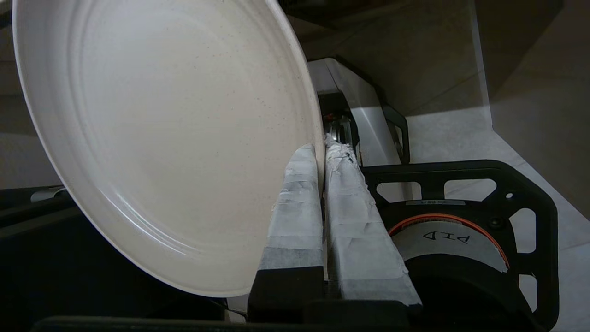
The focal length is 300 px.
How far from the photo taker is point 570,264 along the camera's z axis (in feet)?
3.343

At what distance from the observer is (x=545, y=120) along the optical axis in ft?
1.644

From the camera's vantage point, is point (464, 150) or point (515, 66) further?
point (464, 150)

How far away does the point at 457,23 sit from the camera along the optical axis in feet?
2.967

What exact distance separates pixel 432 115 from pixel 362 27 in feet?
1.268

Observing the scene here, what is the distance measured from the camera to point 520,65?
0.564 meters

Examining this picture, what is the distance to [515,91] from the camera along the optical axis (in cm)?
62.9

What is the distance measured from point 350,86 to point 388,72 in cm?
29.3

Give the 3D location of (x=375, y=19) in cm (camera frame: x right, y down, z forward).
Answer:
(26.6, -49.9, 98.4)

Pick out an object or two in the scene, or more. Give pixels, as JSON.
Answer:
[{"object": "dish", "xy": [175, 138]}]

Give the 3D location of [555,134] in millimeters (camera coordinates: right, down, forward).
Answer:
(423, -54, 476)

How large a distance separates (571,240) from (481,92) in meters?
0.600

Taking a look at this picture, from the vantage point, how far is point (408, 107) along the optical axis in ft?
3.388

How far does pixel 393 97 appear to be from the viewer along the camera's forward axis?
41.02 inches

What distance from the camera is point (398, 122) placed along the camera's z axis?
2.987ft

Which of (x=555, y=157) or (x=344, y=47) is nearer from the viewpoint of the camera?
(x=555, y=157)

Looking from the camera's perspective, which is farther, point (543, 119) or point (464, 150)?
point (464, 150)

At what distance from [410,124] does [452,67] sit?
22.2 cm
